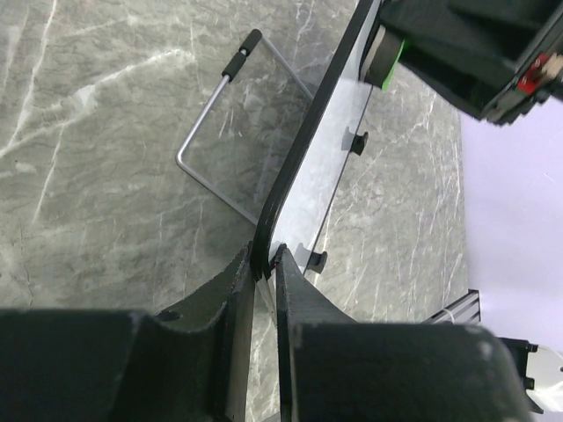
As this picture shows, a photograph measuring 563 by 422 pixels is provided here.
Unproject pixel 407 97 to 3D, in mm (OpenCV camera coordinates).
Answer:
(199, -181, 534)

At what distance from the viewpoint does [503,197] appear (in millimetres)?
704

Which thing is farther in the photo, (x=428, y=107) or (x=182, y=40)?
(x=428, y=107)

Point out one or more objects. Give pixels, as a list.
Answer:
- bent wire stand (199, 121)

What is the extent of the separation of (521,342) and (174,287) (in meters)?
0.454

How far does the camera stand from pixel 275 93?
1.076 ft

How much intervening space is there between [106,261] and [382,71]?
0.205 m

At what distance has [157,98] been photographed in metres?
0.243

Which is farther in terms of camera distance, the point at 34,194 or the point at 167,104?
the point at 167,104

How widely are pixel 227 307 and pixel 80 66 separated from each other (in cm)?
20.2

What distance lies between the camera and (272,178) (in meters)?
0.322

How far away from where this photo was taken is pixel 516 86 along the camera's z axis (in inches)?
6.79

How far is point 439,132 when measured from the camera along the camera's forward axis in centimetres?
62.6

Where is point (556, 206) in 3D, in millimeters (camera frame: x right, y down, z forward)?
(525, -13, 646)

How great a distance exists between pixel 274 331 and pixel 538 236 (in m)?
0.625

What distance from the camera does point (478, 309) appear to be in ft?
2.473

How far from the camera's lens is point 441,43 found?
18.2 cm

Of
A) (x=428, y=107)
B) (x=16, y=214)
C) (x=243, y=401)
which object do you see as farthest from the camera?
(x=428, y=107)
